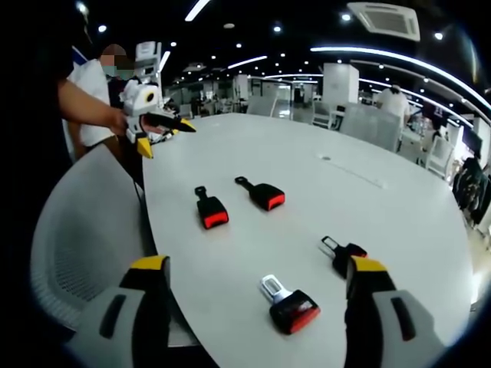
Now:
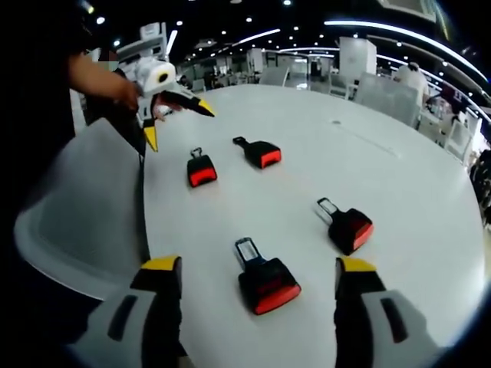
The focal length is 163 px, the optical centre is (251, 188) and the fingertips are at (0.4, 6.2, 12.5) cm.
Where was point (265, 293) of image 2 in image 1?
[295, 316]
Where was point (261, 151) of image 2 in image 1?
[269, 195]
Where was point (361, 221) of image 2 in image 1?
[358, 252]
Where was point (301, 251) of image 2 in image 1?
[314, 282]
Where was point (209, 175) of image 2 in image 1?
[222, 218]
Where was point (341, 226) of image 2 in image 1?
[343, 259]
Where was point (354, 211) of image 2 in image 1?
[352, 245]
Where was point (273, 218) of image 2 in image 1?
[287, 257]
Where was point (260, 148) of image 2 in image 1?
[266, 191]
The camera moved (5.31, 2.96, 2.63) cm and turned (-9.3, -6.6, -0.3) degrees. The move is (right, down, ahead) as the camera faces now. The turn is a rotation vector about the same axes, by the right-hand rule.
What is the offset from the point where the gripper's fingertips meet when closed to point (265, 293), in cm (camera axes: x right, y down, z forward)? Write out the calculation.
Match in image 1: (295, 316)
Lens distortion: too large to triangulate
Depth by eye ≈ 11.9 cm
Right of the camera ≈ 1.3 cm
Down from the camera ≈ 9.1 cm
From the fingertips = (right, down, depth) - fingertips = (1.3, 9.1, 11.9) - (0.4, 6.2, 12.5) = (0.9, 2.9, -0.6) cm
Would the fingertips close on that exact spot? no
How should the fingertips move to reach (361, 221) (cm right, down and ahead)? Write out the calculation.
Match in image 1: (358, 252)
Lens distortion: too large to triangulate
Depth by eye ≈ 16.0 cm
Right of the camera ≈ 13.2 cm
Down from the camera ≈ 4.0 cm
From the fingertips = (right, down, depth) - fingertips = (13.2, 4.0, 16.0) - (0.4, 6.2, 12.5) = (12.8, -2.2, 3.5) cm
Would the fingertips close on that exact spot? no
